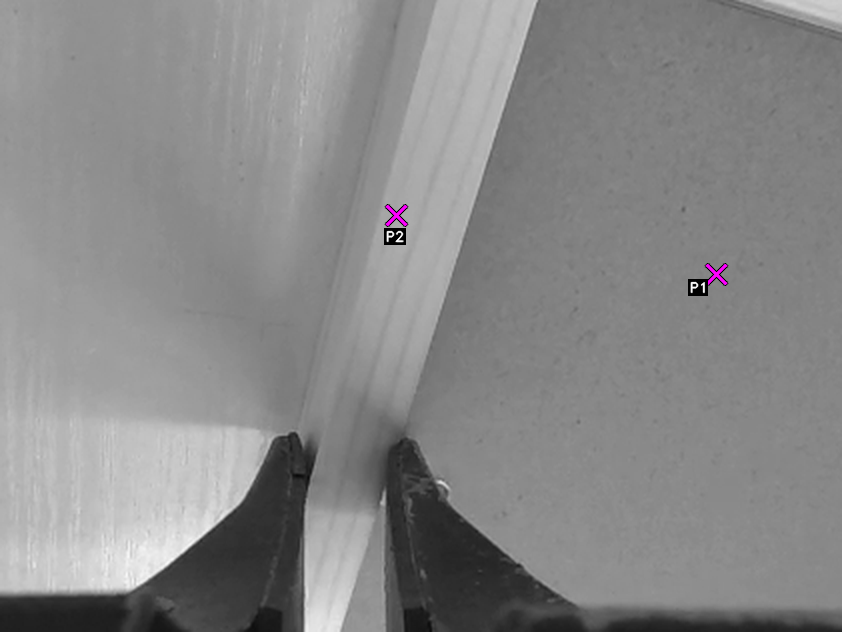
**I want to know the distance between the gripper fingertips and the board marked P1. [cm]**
Around 8.6cm

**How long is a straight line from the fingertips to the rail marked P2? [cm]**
Around 5.2cm

